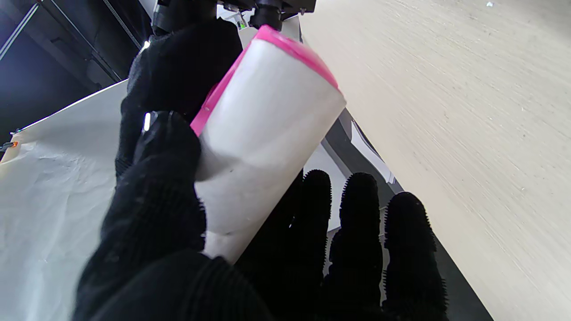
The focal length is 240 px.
Work out how far point <305, 85> is from the camera's viewpoint. I need it in cm.
=> 8.9
In this picture, how far from the camera is point <415, 78>? I need it in cm.
=> 32.1
Now find how far point <305, 85> is from point <260, 140>. I need it in cm.
=> 2.6
Need depth of point <544, 166> from the camera. I need it in cm.
=> 20.0
what's the real distance point <544, 166> to point <415, 78>
I need it in cm.
=> 17.3
